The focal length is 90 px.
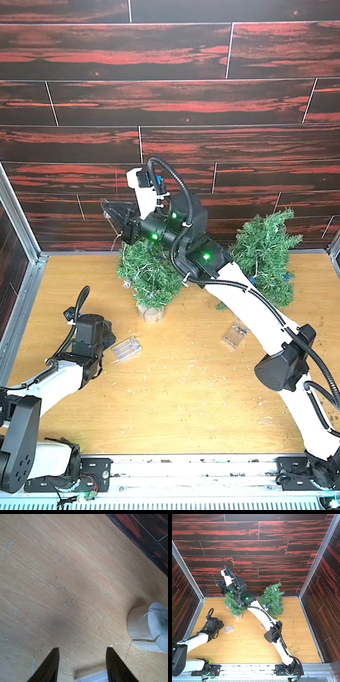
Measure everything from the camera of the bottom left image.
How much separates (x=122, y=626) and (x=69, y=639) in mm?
126

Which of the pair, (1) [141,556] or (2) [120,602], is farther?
(1) [141,556]

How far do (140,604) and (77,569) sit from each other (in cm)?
19.5

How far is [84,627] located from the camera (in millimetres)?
175

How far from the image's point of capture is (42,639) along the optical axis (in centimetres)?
14.0

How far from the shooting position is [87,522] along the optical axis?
27.1cm

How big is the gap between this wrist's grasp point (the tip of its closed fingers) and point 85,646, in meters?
0.076

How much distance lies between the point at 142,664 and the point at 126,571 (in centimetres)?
22.2

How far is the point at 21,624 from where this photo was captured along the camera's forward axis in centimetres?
13.4

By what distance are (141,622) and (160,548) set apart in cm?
31.0

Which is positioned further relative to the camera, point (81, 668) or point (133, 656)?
point (133, 656)

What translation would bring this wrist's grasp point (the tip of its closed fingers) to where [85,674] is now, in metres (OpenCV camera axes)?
(0.005, 0.065, 0.057)

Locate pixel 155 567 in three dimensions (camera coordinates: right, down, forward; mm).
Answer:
(273, -111, 372)

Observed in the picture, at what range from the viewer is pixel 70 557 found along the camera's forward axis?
20.8 centimetres

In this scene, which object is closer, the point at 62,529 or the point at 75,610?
the point at 75,610

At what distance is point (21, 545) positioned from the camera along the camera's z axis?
0.548 ft

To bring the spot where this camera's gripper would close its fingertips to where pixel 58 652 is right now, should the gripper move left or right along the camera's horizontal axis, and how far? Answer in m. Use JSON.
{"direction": "left", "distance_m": 0.023}

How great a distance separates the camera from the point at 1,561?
0.146 metres

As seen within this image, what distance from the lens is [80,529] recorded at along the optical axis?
0.249 meters

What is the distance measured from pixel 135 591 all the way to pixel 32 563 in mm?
265

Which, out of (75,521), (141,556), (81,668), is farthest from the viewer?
(141,556)

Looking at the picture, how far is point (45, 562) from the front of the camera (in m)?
0.179

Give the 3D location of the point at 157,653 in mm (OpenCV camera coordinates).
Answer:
(184, 130, 240)

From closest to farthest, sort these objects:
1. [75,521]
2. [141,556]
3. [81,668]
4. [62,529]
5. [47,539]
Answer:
[81,668] → [47,539] → [62,529] → [75,521] → [141,556]

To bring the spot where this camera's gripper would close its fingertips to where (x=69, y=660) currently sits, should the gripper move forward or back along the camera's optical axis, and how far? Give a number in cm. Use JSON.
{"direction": "forward", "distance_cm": 5.2}

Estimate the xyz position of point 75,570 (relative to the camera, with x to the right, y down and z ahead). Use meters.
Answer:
(-0.018, -0.055, 0.204)

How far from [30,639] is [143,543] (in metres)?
0.452
